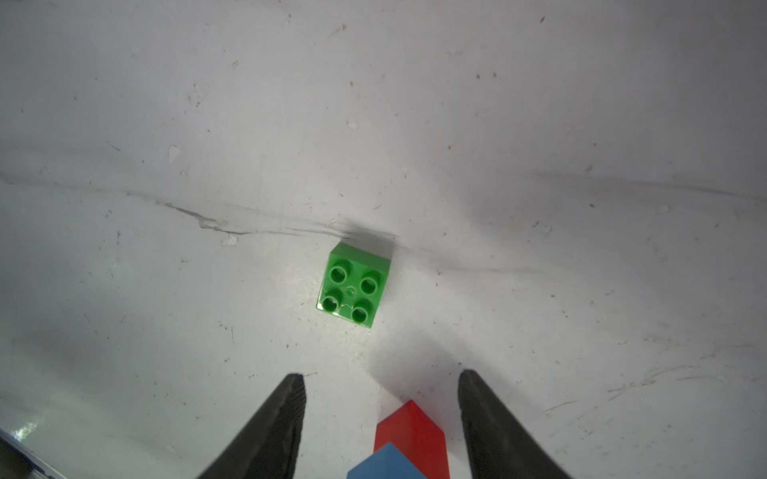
> how far is the green brick off the gripper centerline, left or right (cm)?
Around 1.3 cm to the left.
> how far away is the green brick from the camera in this shot
Give it in cm.
Looks like 13.9 cm.
> I'm the arm. In my wrist camera, how far is the green brick above or below where I'm pointing (cm)?
Roughly 0.8 cm up.
